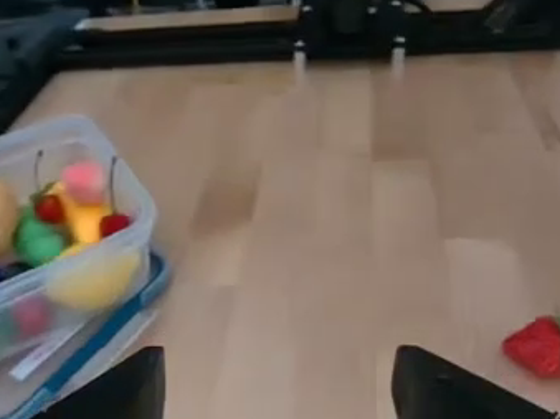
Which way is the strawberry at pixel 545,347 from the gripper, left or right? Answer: right
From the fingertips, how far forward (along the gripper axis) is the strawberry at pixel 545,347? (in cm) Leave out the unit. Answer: 15.7
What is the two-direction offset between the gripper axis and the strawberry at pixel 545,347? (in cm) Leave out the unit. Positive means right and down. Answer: 16.0, 7.4
